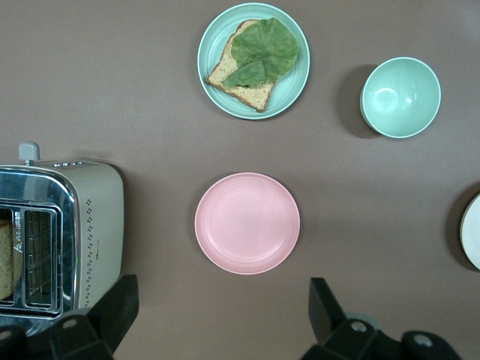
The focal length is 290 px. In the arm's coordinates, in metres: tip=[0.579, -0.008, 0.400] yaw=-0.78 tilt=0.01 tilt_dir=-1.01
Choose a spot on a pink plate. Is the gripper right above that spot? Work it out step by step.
Pink plate: at (247, 217)
Spot straight below the gripper: (236, 196)
Gap right in the picture ≈ 0.022 m
Gap up in the picture ≈ -0.042 m
Picture right, in the arm's axes = (cos(yaw), sin(yaw)) = (cos(-0.78), sin(-0.78)) = (0.711, -0.703)
Picture up, in the arm's axes = (-sin(yaw), cos(yaw)) = (0.703, 0.711)
Move = gap right * picture right + gap up * picture up = 0.022 * (0.711, -0.703) + (-0.042) * (0.703, 0.711) = (-0.014, -0.045) m
Target = tip + move = (0.579, -0.008) + (-0.014, -0.045) = (0.565, -0.053) m
Distance to move = sqrt((-0.014)^2 + (-0.045)^2) = 0.047 m
Lined up (within 0.02 m)? 0.047 >= 0.02, so no
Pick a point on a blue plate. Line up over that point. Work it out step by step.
Blue plate: at (287, 89)
Spot straight below the gripper: (236, 196)
Gap right in the picture ≈ 0.098 m
Gap up in the picture ≈ 0.198 m
Picture right, in the arm's axes = (cos(yaw), sin(yaw)) = (cos(-0.78), sin(-0.78)) = (0.711, -0.703)
Picture up, in the arm's axes = (-sin(yaw), cos(yaw)) = (0.703, 0.711)
Move = gap right * picture right + gap up * picture up = 0.098 * (0.711, -0.703) + 0.198 * (0.703, 0.711) = (0.209, 0.072) m
Target = tip + move = (0.579, -0.008) + (0.209, 0.072) = (0.788, 0.064) m
Distance to move = sqrt(0.209^2 + 0.072^2) = 0.221 m
Lined up before the move (within 0.02 m)? 0.221 >= 0.02, so no
